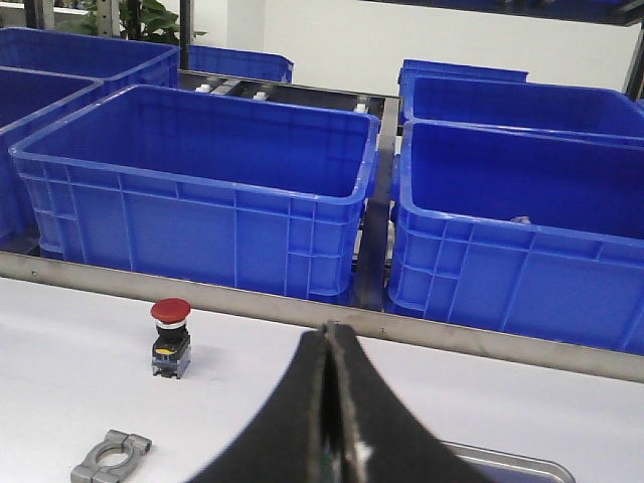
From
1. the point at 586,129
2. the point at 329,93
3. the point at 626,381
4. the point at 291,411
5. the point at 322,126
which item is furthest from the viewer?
the point at 329,93

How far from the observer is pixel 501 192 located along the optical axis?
812mm

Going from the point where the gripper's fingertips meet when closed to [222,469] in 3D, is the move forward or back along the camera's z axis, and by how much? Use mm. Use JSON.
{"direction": "back", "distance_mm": 52}

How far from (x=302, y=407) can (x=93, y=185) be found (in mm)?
577

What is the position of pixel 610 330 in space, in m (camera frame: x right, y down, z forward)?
(0.331, 0.114, 0.569)

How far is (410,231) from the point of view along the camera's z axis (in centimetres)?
54.7

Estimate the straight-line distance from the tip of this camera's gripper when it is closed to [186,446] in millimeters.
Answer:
379

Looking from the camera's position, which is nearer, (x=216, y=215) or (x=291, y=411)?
(x=291, y=411)

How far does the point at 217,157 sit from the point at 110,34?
1030 millimetres

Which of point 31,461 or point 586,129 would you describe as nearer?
point 31,461

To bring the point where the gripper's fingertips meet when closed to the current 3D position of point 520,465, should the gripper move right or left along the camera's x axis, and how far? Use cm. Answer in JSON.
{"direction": "right", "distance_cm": 17.6}

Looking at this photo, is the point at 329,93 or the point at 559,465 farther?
the point at 329,93

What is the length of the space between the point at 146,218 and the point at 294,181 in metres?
0.317

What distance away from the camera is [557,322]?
1.889ft

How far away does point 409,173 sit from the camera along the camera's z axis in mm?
617

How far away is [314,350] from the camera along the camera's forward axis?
3.93 inches

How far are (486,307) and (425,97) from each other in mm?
601

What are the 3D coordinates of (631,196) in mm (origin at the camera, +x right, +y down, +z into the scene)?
(485, -52, 777)

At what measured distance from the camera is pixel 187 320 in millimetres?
614

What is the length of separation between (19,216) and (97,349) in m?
0.269

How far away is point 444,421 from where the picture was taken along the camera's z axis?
49.6cm

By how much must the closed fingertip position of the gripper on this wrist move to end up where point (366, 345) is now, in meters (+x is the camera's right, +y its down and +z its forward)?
(0.055, 0.108, 0.481)

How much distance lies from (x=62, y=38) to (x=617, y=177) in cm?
116.2

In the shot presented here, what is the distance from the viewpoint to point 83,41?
1.136 metres

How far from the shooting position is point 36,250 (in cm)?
67.2

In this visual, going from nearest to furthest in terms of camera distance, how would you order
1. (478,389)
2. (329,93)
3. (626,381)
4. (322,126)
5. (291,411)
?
(291,411) → (478,389) → (626,381) → (322,126) → (329,93)

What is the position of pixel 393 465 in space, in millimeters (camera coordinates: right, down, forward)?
(10, 30, 64)
